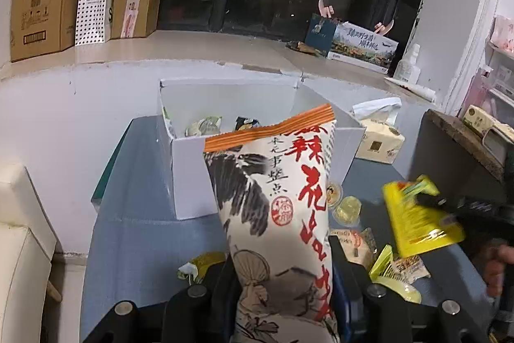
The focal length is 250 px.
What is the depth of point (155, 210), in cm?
30.0
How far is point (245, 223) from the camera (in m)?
0.082
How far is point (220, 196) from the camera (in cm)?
8.9
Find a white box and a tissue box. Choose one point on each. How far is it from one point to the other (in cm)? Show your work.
White box: at (270, 99), depth: about 49.3 cm
Tissue box: at (381, 142), depth: about 51.9 cm
Difference in the image plane: about 25.3 cm
Depth difference = 51.9 - 49.3 = 2.6 cm
Total distance = sqrt(difference in the image plane^2 + depth difference^2) = sqrt(25.3^2 + 2.6^2) = 25.4 cm
